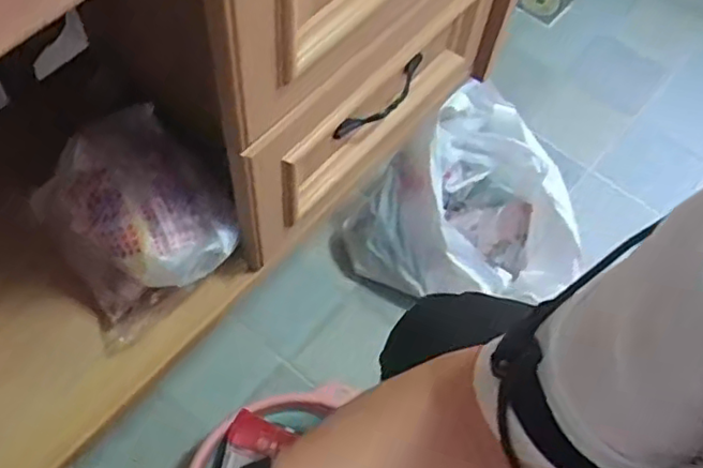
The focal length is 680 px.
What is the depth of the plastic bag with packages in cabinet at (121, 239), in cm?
60.9
